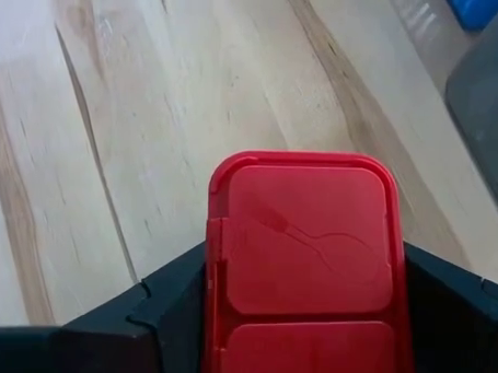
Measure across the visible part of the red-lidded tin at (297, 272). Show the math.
Real size ≈ 4.6 cm
Endpoints: (206, 272), (405, 272)
Size in the image = 405 - 206 = 199 px
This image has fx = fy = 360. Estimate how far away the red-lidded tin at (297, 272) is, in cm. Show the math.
Distance from the camera = focal length · real size / size in the image = 360 · 4.6 / 199 = 8.3 cm
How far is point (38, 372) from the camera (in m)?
0.037
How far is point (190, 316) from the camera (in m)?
0.076
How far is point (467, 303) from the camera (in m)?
0.066
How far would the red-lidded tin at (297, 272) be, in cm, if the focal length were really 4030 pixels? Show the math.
Distance from the camera = focal length · real size / size in the image = 4030 · 4.6 / 199 = 93.2 cm
